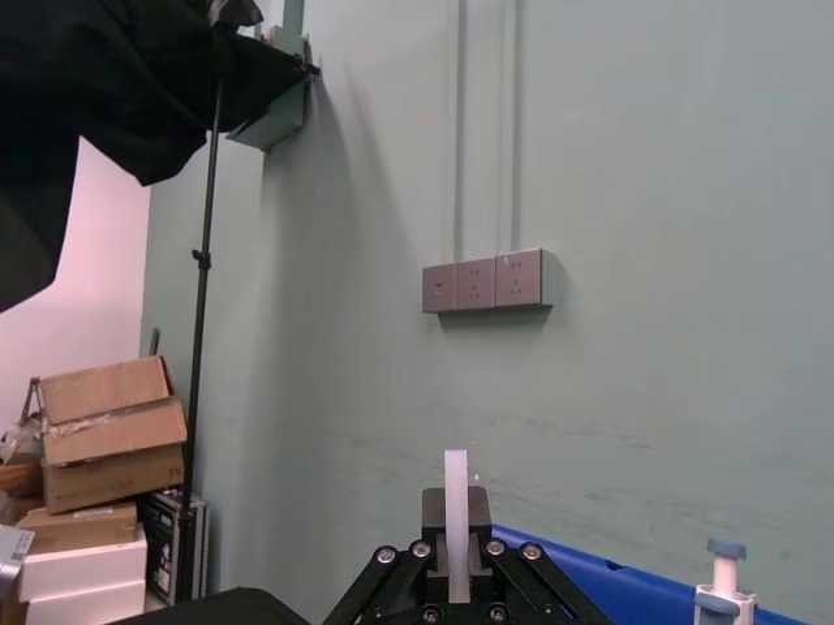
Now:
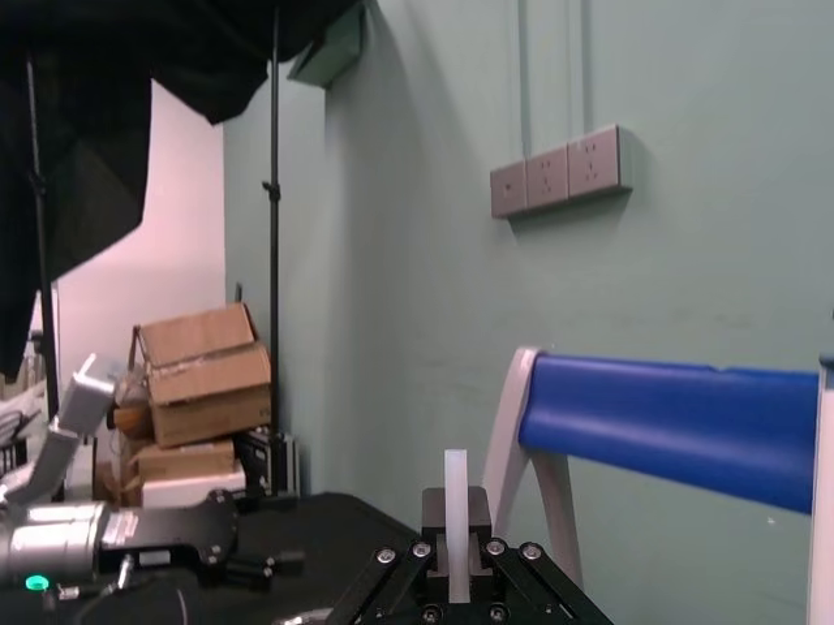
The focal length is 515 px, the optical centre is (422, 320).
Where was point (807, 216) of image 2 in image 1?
[697, 358]
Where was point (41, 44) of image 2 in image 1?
out of view
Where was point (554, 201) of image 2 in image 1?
[481, 307]
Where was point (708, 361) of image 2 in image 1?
[613, 476]
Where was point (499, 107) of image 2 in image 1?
[434, 206]
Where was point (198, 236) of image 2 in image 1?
[115, 275]
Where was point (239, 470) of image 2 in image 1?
[140, 538]
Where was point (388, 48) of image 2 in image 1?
[331, 127]
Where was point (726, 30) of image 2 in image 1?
[635, 182]
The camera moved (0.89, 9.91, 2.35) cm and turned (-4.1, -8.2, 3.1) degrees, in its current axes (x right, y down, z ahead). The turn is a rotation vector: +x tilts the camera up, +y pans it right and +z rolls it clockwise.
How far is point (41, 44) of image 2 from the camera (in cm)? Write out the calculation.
Same point in image 1: out of view, so can't triangulate
Depth by eye ~ 104.8 cm
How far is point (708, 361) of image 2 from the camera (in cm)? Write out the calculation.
Same point in image 1: (613, 476)
Lens distortion: small
Corrected for the turn = (613, 476) rotated by (4.1, 8.2, -3.1) degrees = (705, 433)
Shift in y = 433 - 361 = 72 px
Pixels from centre = 433 - 320 = 113 px
Depth = (focal length * move down - pixels from centre * move ahead) / shift = (515 * 9.91 - 113 * 2.35) / 72 = (5103.65 - 265.55) / 72 = 4838.1 / 72 = 67.2 cm
